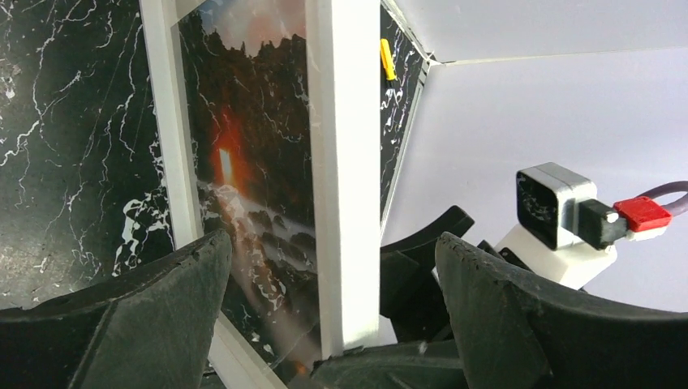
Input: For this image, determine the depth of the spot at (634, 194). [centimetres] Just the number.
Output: 61.7
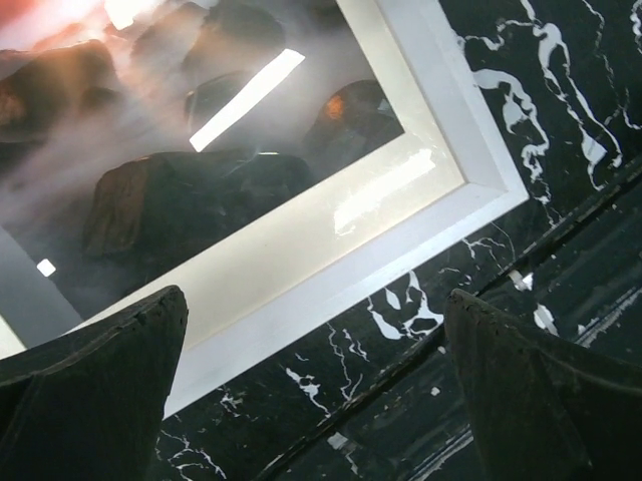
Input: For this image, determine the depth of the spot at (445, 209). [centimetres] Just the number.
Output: 26.0
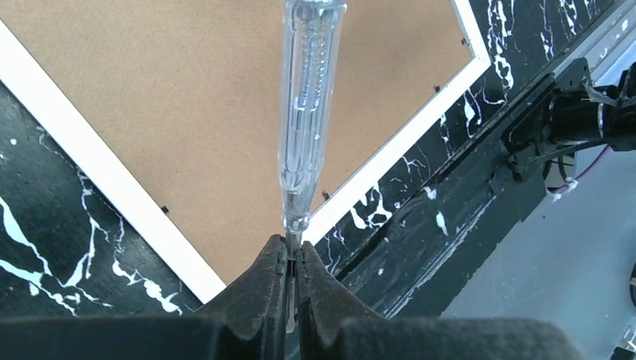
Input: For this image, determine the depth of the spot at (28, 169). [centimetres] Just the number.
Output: 20.9
